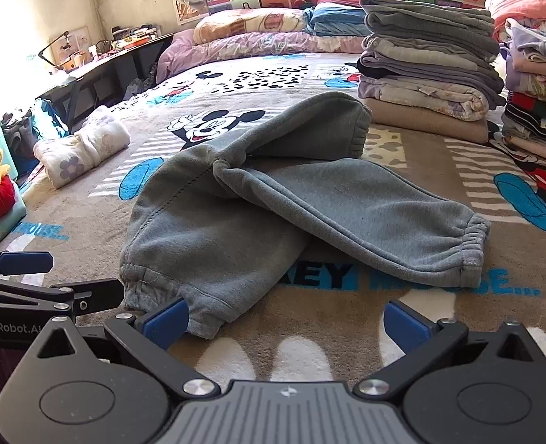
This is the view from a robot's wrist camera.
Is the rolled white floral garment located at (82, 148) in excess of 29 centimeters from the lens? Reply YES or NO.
YES
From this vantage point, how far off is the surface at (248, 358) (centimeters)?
22.3 centimeters or so.
